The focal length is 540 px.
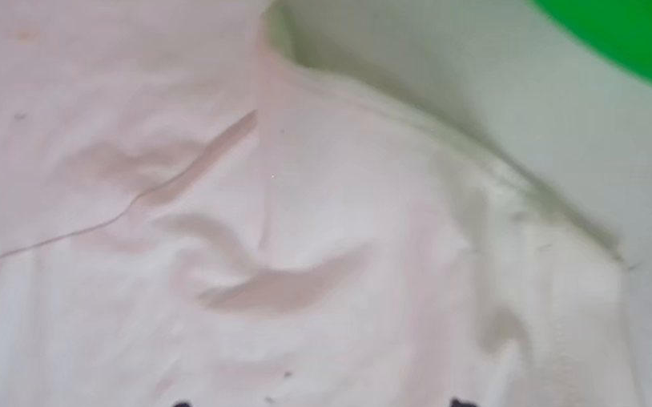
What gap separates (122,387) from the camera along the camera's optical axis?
9.43 inches

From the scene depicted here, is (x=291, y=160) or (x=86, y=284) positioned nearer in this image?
(x=291, y=160)

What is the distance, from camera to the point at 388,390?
0.686 feet

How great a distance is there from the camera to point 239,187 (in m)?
0.22

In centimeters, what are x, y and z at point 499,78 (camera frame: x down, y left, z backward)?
(-4.2, -6.1, -18.7)

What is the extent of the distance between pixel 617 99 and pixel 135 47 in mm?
187

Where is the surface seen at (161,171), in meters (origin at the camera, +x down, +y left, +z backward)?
(-0.014, 0.069, -0.226)

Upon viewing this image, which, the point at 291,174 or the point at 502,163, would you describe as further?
the point at 291,174

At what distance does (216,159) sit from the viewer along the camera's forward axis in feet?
0.72

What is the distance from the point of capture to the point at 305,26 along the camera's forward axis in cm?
20.4

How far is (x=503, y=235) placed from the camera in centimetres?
19.3

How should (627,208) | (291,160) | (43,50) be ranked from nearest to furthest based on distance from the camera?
(627,208), (291,160), (43,50)

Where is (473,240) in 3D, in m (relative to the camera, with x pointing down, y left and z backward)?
(0.011, -0.052, -0.195)

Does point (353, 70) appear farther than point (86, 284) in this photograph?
No

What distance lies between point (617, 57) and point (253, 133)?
0.14m

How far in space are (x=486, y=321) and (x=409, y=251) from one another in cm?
3.4

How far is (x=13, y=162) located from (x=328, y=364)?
6.47 inches

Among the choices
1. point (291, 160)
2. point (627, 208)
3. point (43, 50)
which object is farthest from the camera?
point (43, 50)

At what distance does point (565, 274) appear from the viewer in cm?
18.9

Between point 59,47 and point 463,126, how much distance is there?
178mm

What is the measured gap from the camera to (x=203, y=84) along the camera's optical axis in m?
0.22

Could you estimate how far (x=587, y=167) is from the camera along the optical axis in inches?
7.20

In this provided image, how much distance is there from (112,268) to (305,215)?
9.0cm
